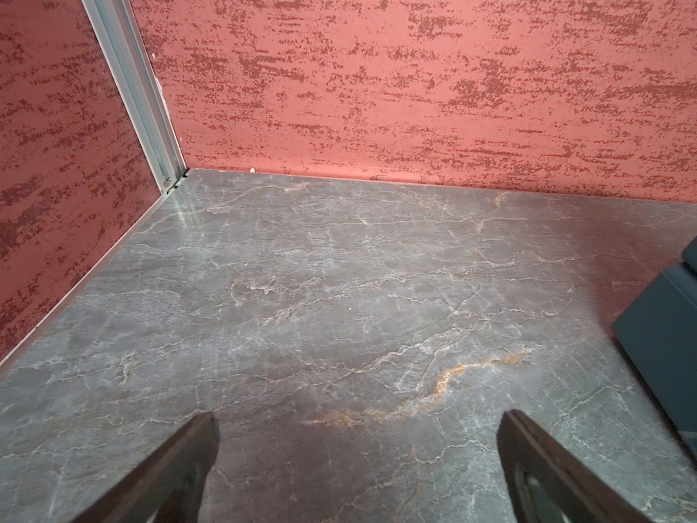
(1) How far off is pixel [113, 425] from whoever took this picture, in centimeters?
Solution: 18.7 cm.
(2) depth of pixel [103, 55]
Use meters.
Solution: 0.342 m.
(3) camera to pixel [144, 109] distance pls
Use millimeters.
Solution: 385 mm.
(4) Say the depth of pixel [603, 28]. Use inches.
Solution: 12.5 in.
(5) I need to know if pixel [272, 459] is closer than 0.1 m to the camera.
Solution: No.
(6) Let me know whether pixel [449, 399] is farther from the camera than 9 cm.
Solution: Yes.
